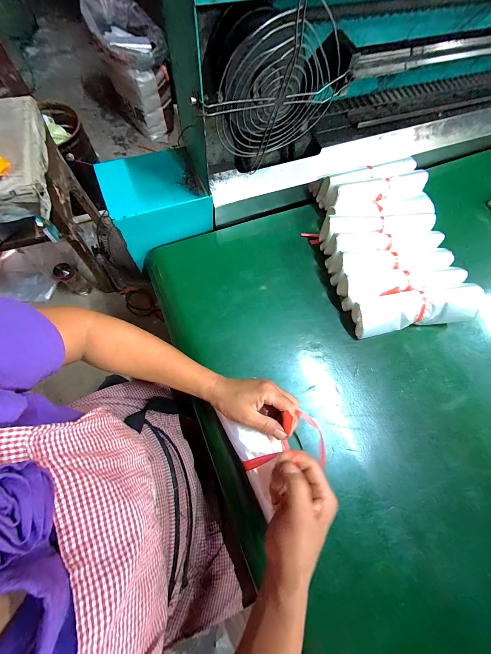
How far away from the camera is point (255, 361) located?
0.414m

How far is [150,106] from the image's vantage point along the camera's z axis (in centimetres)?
131.5

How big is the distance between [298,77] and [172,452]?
22.17 inches

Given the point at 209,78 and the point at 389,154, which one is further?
the point at 389,154

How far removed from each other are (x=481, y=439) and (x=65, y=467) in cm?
55.4

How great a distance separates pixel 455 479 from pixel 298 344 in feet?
0.991

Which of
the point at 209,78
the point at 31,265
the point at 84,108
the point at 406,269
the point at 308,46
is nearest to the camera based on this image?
the point at 308,46

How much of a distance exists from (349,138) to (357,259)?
25.1cm

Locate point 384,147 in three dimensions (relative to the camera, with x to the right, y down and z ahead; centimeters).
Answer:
(28.0, -36.2, 50.0)

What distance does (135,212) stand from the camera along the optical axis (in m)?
0.396

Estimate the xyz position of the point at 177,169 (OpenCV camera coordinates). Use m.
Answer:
(-0.116, -0.269, 0.424)

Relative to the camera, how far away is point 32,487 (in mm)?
171

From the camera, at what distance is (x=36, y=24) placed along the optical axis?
1545 mm

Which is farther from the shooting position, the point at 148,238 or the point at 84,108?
the point at 84,108

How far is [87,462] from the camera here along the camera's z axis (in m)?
0.219

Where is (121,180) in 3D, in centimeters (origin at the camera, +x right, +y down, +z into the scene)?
(-20.8, -24.6, 41.6)

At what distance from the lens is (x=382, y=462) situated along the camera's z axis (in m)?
0.374

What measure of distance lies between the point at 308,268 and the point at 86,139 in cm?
111.7

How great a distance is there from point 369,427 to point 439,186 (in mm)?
609

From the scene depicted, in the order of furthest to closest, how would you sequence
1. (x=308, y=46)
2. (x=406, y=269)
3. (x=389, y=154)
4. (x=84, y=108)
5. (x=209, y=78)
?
(x=84, y=108) → (x=389, y=154) → (x=406, y=269) → (x=209, y=78) → (x=308, y=46)

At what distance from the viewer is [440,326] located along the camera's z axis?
17.87 inches

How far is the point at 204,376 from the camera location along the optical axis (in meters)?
0.335

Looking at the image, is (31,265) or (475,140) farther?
(31,265)
